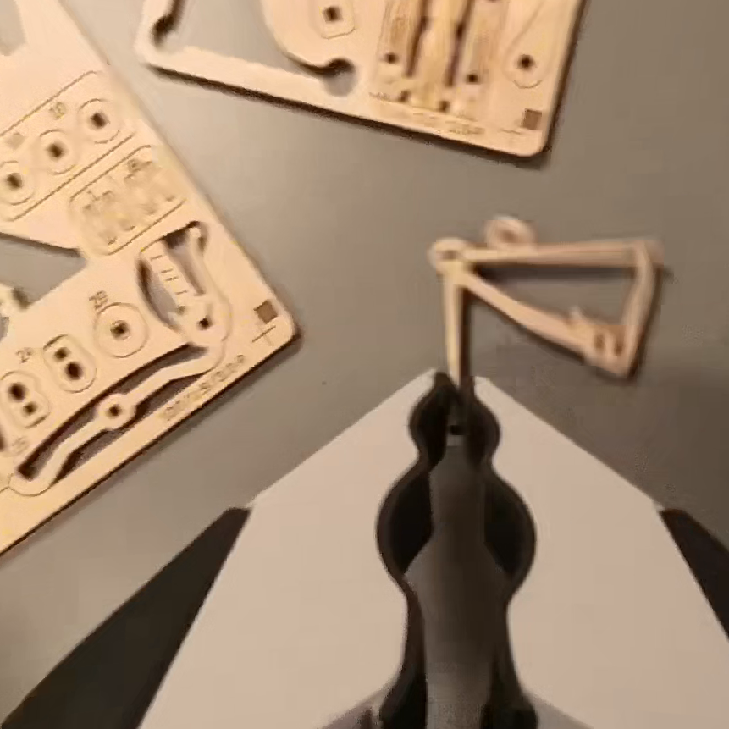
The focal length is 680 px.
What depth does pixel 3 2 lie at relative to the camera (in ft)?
0.57

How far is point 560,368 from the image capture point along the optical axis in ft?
0.49

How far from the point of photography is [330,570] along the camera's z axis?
0.278 ft

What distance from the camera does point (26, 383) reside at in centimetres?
16.3

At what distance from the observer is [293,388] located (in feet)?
0.52

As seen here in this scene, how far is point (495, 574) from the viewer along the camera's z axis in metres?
0.15

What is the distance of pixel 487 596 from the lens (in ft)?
0.48
